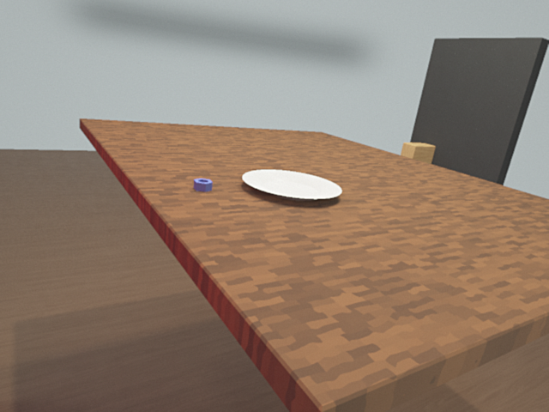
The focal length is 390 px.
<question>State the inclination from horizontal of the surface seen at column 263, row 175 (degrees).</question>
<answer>16°.</answer>
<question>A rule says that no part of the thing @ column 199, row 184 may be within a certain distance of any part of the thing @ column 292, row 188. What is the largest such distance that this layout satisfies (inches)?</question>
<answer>2.2 inches.</answer>
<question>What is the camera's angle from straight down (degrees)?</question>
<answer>72°.</answer>
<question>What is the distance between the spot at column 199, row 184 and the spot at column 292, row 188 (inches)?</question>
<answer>6.5 inches.</answer>
